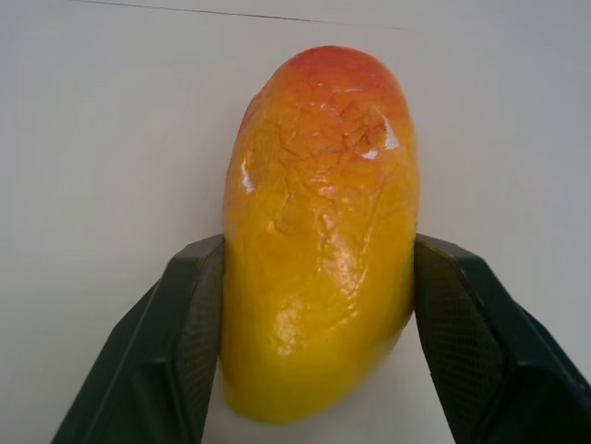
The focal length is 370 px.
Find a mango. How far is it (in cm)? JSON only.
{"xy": [320, 198], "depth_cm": 7.7}
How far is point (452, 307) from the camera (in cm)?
7.0
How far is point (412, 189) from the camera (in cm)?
8.7
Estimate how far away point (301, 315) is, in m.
0.07
